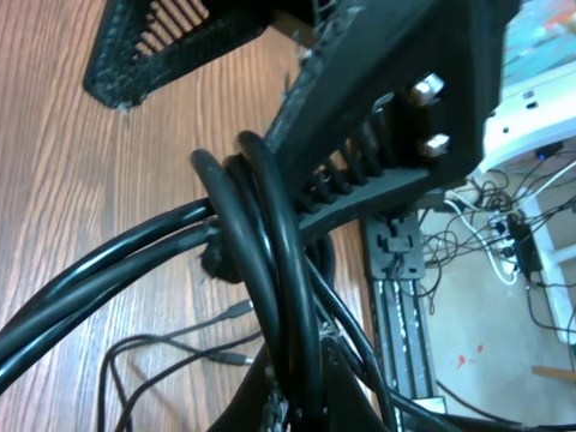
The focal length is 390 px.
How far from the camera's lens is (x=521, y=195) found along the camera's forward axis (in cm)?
155.3

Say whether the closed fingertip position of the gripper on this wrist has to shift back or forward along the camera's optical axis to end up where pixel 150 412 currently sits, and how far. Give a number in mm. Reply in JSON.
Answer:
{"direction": "forward", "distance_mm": 274}

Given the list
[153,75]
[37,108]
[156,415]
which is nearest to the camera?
[153,75]

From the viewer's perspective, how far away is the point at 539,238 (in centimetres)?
150.3

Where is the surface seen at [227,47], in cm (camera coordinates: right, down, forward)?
(-2.6, -7.2, 16.8)

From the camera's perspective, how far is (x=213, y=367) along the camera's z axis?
0.394 meters

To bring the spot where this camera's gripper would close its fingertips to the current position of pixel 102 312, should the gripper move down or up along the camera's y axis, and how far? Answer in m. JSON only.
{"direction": "down", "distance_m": 0.061}

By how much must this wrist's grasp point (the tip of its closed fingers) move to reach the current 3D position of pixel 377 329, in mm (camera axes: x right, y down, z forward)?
(96, 93, 336)

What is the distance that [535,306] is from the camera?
4.702 ft

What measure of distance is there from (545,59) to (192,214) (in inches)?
49.49

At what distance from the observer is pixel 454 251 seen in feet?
4.716

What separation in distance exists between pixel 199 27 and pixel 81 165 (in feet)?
1.122

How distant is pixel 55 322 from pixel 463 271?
152.7cm

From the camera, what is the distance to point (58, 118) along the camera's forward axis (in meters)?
0.454

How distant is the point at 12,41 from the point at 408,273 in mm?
541

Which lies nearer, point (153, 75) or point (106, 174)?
point (153, 75)

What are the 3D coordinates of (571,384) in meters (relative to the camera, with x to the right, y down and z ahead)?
(1.028, 0.611, 1.342)

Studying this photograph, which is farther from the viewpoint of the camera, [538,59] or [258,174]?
[538,59]

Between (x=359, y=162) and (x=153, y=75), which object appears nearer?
(x=359, y=162)

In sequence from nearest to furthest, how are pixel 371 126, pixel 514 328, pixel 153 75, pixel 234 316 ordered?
pixel 371 126
pixel 153 75
pixel 234 316
pixel 514 328

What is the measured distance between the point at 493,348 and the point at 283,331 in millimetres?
1522

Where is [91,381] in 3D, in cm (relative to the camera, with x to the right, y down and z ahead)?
(-18.1, 15.3, 36.9)

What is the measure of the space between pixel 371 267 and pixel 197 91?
1.015 feet

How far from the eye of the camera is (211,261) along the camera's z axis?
0.303 ft

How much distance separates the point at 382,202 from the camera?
10.6 cm

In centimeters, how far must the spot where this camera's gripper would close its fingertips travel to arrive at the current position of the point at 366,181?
4.7

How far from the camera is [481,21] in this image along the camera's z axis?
0.225ft
